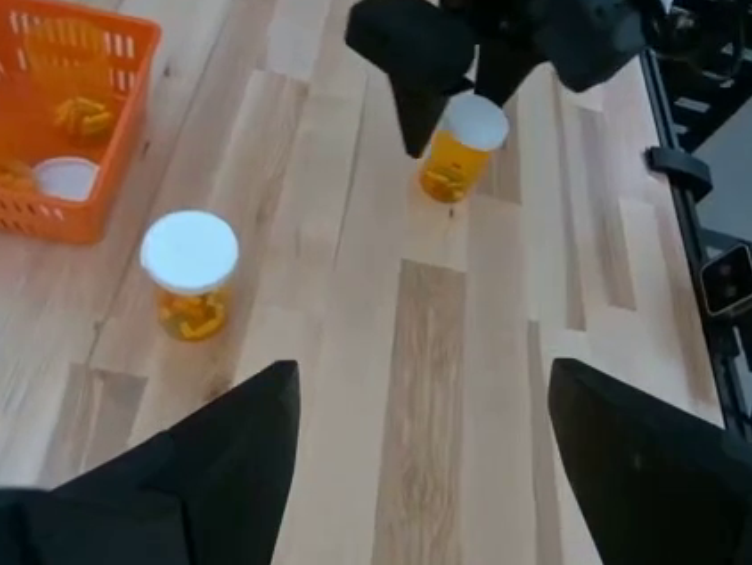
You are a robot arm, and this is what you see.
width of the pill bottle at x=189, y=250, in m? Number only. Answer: 0.036
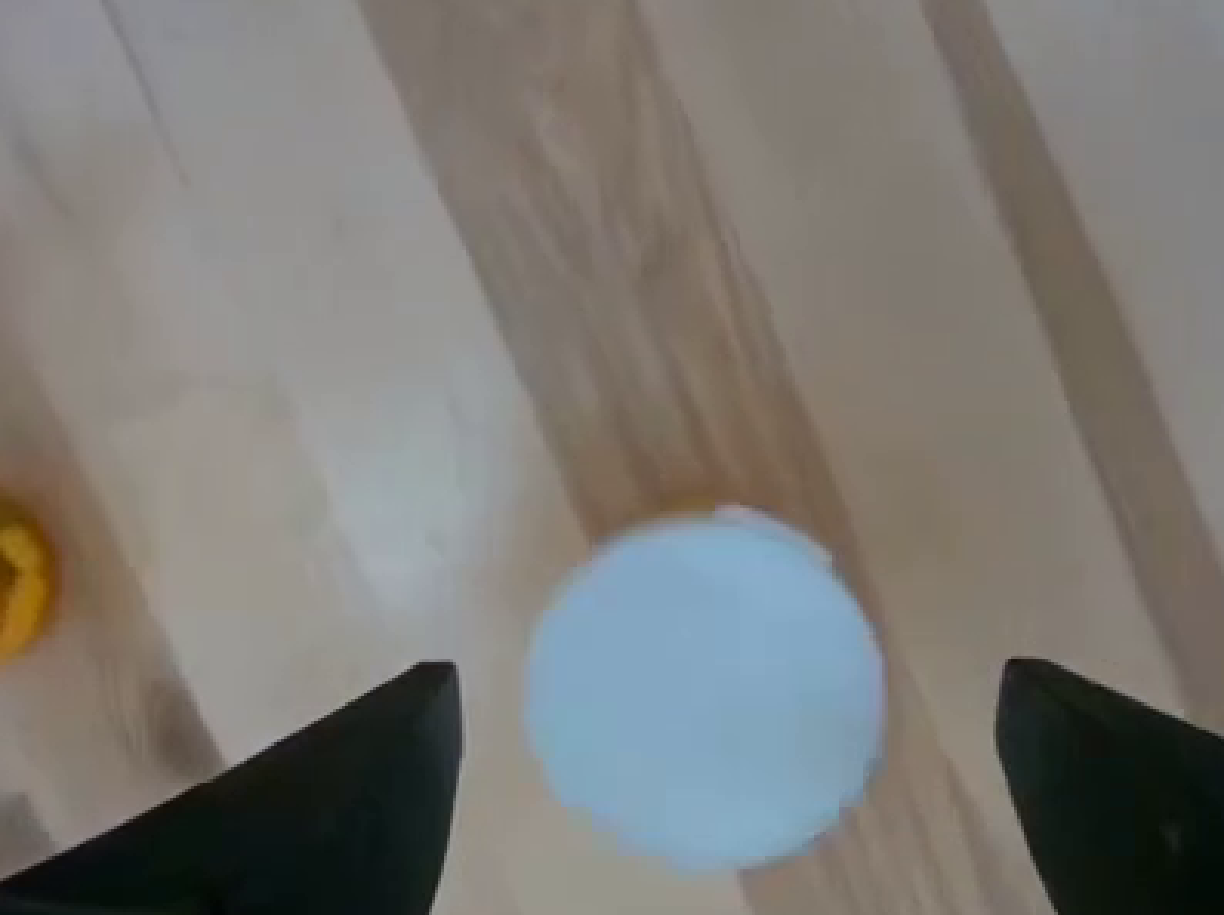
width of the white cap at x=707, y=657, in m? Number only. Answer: 0.044
